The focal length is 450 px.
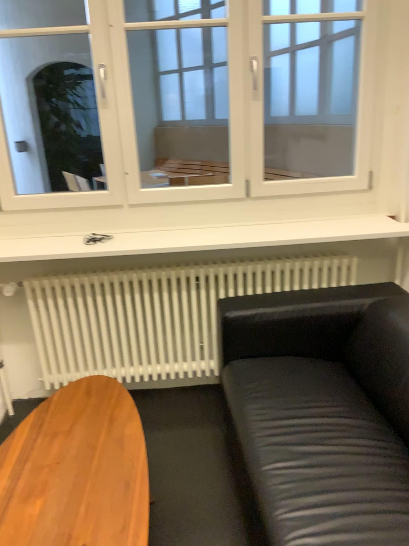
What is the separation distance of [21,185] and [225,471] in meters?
1.67

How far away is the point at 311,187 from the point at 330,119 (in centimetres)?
131

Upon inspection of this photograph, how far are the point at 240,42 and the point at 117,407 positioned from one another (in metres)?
1.65

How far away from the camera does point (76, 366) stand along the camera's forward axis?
231 centimetres

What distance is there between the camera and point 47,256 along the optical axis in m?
2.06

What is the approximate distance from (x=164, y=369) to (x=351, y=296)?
994mm

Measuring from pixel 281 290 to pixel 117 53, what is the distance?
1335 millimetres

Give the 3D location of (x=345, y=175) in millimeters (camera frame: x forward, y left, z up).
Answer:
(3012, -938, 610)

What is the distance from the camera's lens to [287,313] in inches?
76.3

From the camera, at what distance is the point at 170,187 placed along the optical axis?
7.52 feet

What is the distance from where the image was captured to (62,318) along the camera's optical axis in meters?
2.24

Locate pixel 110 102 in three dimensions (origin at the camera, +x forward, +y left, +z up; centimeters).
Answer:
(211, 43, 76)

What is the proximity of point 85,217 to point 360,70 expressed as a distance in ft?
5.20

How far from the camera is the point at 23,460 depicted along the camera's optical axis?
1498 mm

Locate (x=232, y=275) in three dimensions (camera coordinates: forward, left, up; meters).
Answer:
(2.21, -0.14, -0.04)

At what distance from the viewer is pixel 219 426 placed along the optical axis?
7.29 ft

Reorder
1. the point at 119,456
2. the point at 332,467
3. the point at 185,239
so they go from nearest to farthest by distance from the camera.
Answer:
the point at 332,467 < the point at 119,456 < the point at 185,239

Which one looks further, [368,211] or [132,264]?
[368,211]

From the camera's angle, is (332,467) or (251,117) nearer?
(332,467)

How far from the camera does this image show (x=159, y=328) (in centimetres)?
230

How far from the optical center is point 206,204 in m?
2.30

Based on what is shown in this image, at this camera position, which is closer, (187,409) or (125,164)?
(125,164)

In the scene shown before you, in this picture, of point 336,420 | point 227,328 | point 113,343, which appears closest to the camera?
point 336,420
